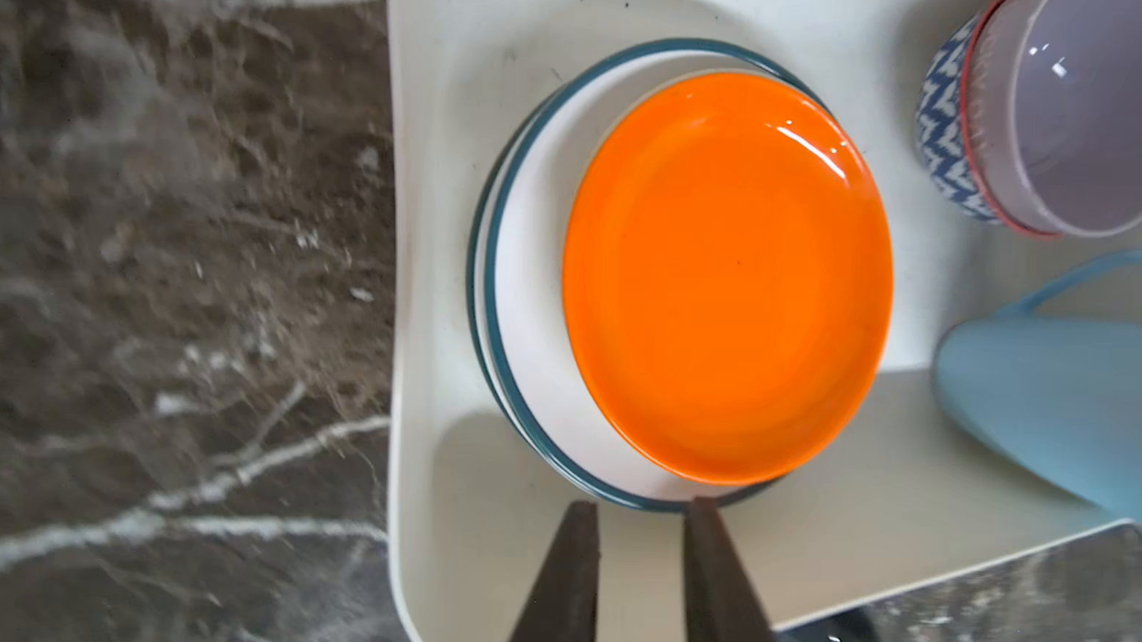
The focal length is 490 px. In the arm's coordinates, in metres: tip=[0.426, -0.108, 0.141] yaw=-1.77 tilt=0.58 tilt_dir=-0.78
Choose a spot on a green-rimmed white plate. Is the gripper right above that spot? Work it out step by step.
Green-rimmed white plate: at (529, 265)
Going straight down, the gripper lands at: (547, 397)
Gap right in the picture ≈ -0.006 m
Gap up in the picture ≈ 0.046 m
Picture right, in the arm's axes = (cos(yaw), sin(yaw)) = (cos(-1.77), sin(-1.77)) = (-0.198, -0.980)
Picture up, in the arm's axes = (-sin(yaw), cos(yaw)) = (0.980, -0.198)
Move = gap right * picture right + gap up * picture up = -0.006 * (-0.198, -0.980) + 0.046 * (0.980, -0.198) = (0.046, -0.003) m
Goal = tip + move = (0.426, -0.108) + (0.046, -0.003) = (0.472, -0.111) m
Length of the move = sqrt(0.046^2 + (-0.003)^2) = 0.046 m
Lined up (within 0.02 m)? 0.046 >= 0.02, so no
